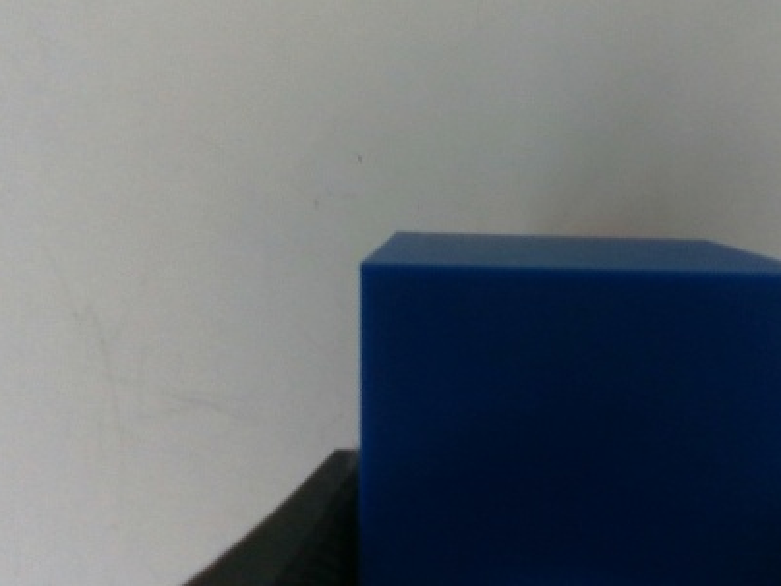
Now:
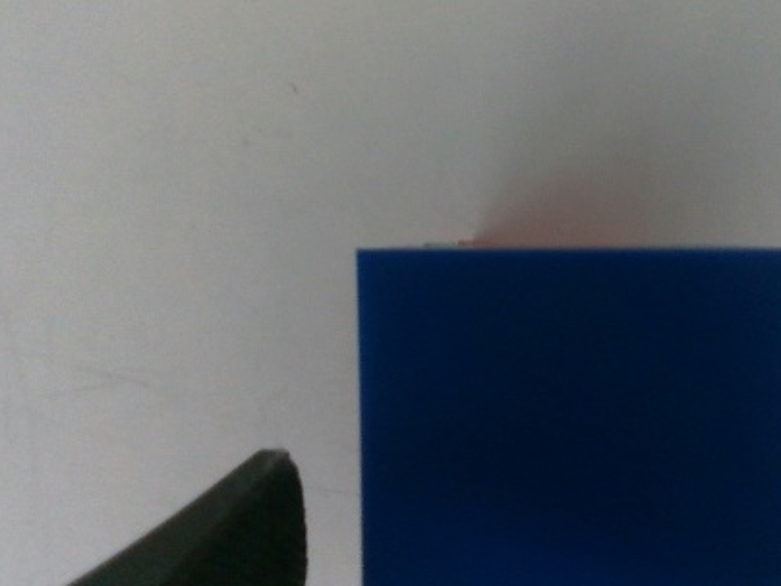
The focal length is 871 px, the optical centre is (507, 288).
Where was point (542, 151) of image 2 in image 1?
[571, 207]
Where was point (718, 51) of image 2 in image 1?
[729, 119]
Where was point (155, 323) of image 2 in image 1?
[231, 355]
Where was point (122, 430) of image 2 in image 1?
[201, 448]
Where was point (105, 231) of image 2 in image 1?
[191, 274]
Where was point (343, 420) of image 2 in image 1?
hidden
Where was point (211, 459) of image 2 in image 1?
[276, 475]
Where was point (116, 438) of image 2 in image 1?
[195, 455]
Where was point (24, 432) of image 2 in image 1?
[117, 448]
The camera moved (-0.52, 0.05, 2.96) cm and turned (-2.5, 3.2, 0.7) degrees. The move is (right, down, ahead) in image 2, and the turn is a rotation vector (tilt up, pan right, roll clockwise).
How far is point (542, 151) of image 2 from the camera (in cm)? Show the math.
In image 1: (571, 207)
Lens distortion: small
Corrected for the turn = (571, 207) rotated by (2.5, -3.2, -0.7) degrees = (521, 168)
Disparity in x = 521 - 542 = -21 px
Pixels from centre = 521 - 507 = 14 px
Depth = (focal length · move right - pixels from centre · move ahead) / disparity = (871 · (-0.52) - 14 · 2.96) / (-21) = (-452.92 - 41.44) / (-21) = -494.36 / (-21) = 23.5 cm
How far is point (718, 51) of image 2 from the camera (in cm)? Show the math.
In image 1: (729, 119)
Lens distortion: small
Corrected for the turn = (729, 119) rotated by (2.5, -3.2, -0.7) degrees = (677, 79)
Disparity in x = 677 - 718 = -41 px
Pixels from centre = 677 - 507 = 170 px
Depth = (focal length · move right - pixels from centre · move ahead) / disparity = (871 · (-0.52) - 170 · 2.96) / (-41) = (-452.92 - 503.2) / (-41) = -956.12 / (-41) = 23.3 cm
